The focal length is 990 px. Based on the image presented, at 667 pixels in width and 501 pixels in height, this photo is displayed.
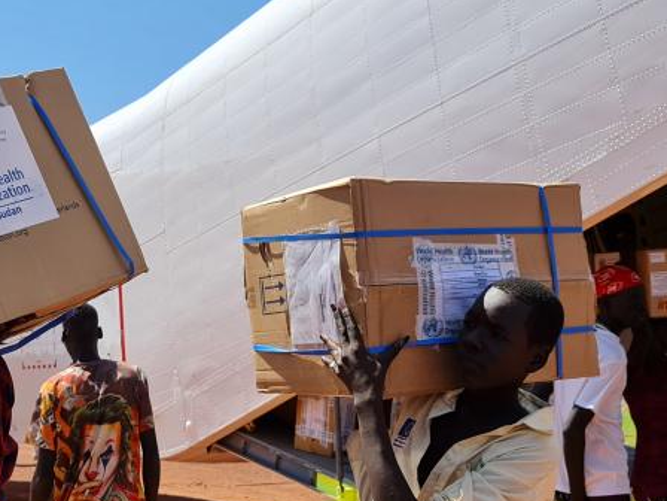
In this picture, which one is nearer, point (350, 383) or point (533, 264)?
point (350, 383)

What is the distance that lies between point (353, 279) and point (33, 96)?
89 centimetres

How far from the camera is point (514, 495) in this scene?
220 centimetres

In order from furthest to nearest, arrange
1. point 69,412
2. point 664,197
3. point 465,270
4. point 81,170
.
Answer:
point 664,197 → point 69,412 → point 465,270 → point 81,170

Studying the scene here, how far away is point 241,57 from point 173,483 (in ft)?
22.9

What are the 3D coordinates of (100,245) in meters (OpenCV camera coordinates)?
(-0.54, -0.01, 2.25)

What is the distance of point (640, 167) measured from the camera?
6.66 meters

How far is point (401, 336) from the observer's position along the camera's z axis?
2477 millimetres

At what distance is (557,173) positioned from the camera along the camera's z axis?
6891 millimetres

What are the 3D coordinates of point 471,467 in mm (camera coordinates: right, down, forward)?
(299, 482, 2287)

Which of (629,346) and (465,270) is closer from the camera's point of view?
(465,270)

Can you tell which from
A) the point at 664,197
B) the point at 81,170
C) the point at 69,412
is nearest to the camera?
the point at 81,170

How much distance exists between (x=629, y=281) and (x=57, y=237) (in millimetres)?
3414

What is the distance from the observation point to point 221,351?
8145 millimetres

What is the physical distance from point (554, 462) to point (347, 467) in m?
4.74

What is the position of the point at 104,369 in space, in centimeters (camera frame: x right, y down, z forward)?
(-105, 55, 449)

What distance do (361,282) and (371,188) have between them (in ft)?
0.86

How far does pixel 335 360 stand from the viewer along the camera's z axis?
2.38 meters

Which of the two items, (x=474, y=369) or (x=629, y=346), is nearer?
(x=474, y=369)

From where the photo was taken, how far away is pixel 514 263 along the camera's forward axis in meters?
2.82

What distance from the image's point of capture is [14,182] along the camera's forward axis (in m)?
2.14

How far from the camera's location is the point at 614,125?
6.77 metres

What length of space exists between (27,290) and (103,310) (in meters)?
7.41
